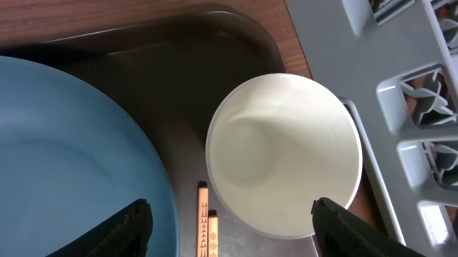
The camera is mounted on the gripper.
camera depth of the light blue bowl at pixel (81, 166)	16.2 cm.
